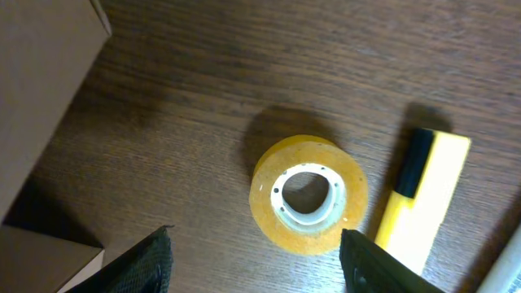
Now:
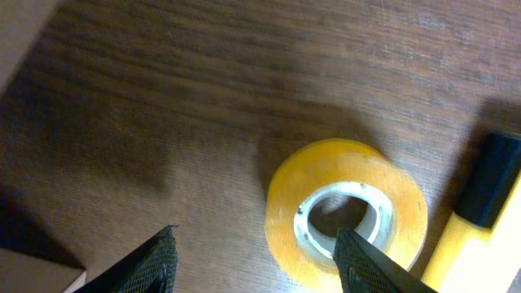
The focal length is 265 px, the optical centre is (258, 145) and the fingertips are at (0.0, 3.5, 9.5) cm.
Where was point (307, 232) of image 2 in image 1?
[282, 206]
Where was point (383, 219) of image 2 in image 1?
[337, 192]
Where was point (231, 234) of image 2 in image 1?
[224, 214]
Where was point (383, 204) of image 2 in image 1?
[337, 181]
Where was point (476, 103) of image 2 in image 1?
[401, 108]
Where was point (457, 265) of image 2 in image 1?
[395, 228]
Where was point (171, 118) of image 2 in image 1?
[178, 122]
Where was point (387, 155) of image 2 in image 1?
[342, 147]
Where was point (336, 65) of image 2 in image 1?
[301, 81]
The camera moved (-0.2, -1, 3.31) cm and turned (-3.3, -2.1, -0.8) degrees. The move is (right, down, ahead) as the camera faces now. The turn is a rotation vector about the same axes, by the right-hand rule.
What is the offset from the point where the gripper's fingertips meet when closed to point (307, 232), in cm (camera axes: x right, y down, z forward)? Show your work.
Same point in image 1: (282, 206)
Lens distortion: small
Corrected for the turn = (282, 206) rotated by (3.3, 2.1, 0.8) degrees = (291, 191)
Parallax in y = 191 − 232 = -41 px
Pixels from centre = 191 − 145 = 46 px
Depth = (focal length × move down − pixels from centre × move ahead) ÷ parallax = (265 × (-1) − 46 × 3.31) ÷ (-41) = (-265 − 152.26) ÷ (-41) = -417.26 ÷ (-41) = 10.2 cm
Right of the camera = (x − centre x) × depth ÷ focal length = (307 − 258) × 10.2 ÷ 265 = 1.9 cm
Down from the camera = (y − centre y) × depth ÷ focal length = (232 − 145) × 10.2 ÷ 265 = 3.3 cm
From the fingertips = (right, down, depth) − fingertips = (1.9, 3.3, 10.2) − (0.0, 3.5, 9.5) = (1.9, -0.2, 0.7) cm
Would the fingertips close on that exact spot? maybe
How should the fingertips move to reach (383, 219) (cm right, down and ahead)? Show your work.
Same point in image 1: (337, 192)
Lens distortion: small
Corrected for the turn = (337, 192) rotated by (3.3, 2.1, 0.8) degrees = (346, 178)
Parallax in y = 178 − 219 = -41 px
Pixels from centre = 178 − 145 = 33 px
Depth = (focal length × move down − pixels from centre × move ahead) ÷ parallax = (265 × (-1) − 33 × 3.31) ÷ (-41) = (-265 − 109.23) ÷ (-41) = -374.23 ÷ (-41) = 9.1 cm
Right of the camera = (x − centre x) × depth ÷ focal length = (383 − 258) × 9.1 ÷ 265 = 4.3 cm
Down from the camera = (y − centre y) × depth ÷ focal length = (219 − 145) × 9.1 ÷ 265 = 2.5 cm
From the fingertips = (right, down, depth) − fingertips = (4.3, 2.5, 9.1) − (0.0, 3.5, 9.5) = (4.3, -1.0, -0.4) cm
Would the fingertips close on that exact spot? maybe
